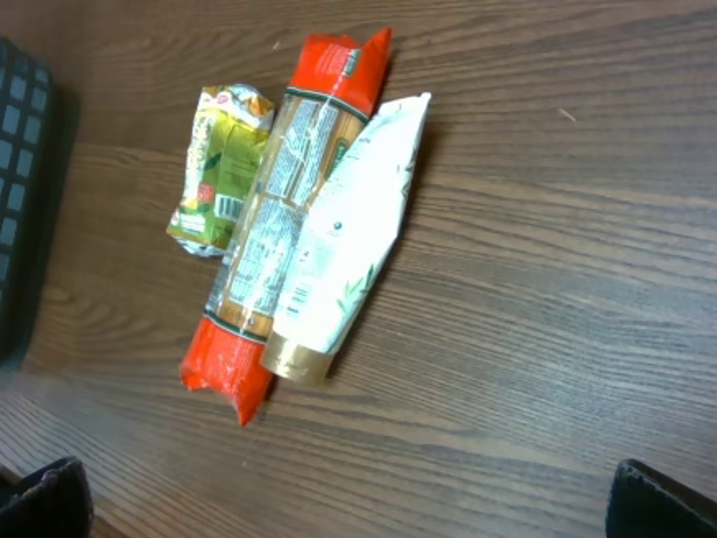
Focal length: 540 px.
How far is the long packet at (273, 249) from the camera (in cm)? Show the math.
Actual span ≈ 27.4 cm
Endpoints: (219, 392), (353, 42)
Apparent span = sqrt((353 - 219)^2 + (392 - 42)^2) = 375 px
Distance = focal length * actual span / apparent span = 540 * 27.4 / 375 = 39.5 cm
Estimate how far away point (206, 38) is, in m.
0.53
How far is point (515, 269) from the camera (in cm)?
34.4
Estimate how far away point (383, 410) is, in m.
0.37
